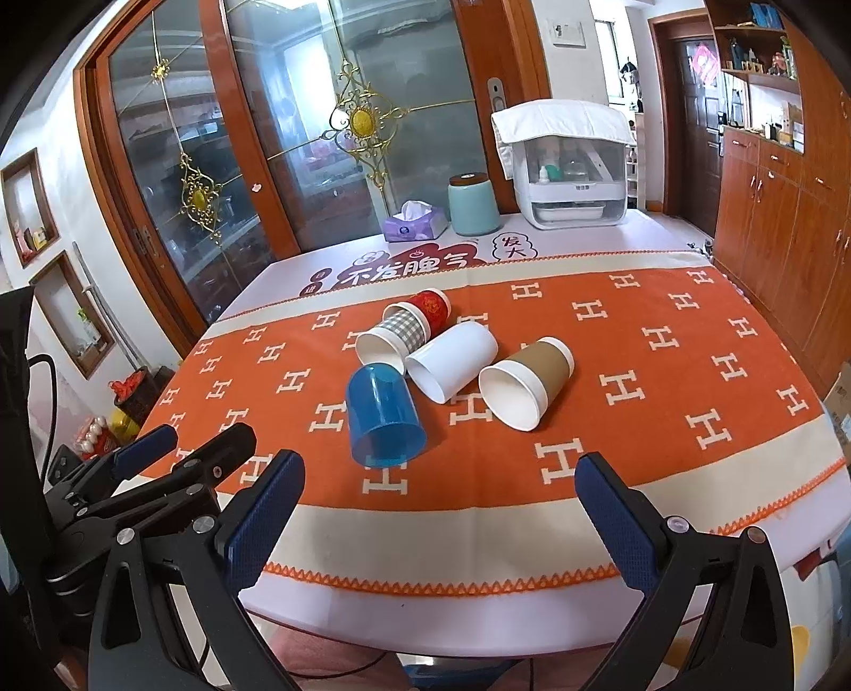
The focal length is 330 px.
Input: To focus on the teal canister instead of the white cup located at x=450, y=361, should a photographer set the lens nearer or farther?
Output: farther
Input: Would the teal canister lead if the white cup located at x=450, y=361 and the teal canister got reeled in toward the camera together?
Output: no
